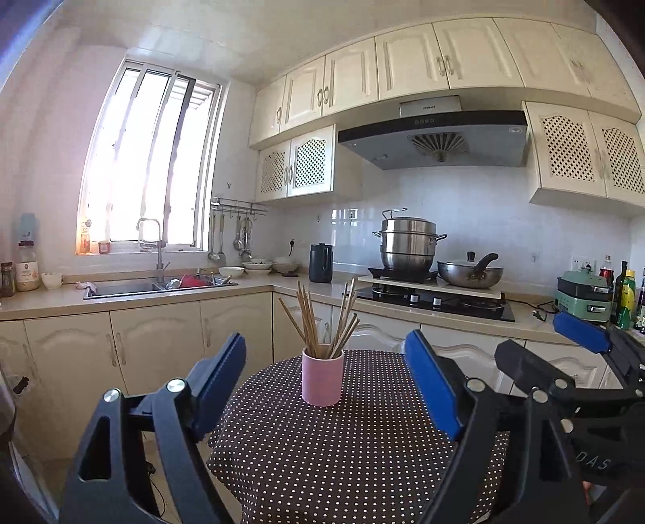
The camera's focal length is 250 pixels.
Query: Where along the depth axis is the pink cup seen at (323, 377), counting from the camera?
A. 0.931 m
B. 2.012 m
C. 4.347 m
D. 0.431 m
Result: D. 0.431 m
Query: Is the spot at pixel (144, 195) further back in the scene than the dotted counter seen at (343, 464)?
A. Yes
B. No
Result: A. Yes
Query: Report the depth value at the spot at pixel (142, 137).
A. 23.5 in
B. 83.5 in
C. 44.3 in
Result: C. 44.3 in
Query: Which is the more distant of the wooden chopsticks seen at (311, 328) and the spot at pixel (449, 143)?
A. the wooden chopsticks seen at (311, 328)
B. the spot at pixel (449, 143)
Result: B. the spot at pixel (449, 143)
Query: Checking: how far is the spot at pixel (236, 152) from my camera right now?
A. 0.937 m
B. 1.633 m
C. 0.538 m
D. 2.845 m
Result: B. 1.633 m
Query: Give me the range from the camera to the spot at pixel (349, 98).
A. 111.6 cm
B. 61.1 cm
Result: A. 111.6 cm
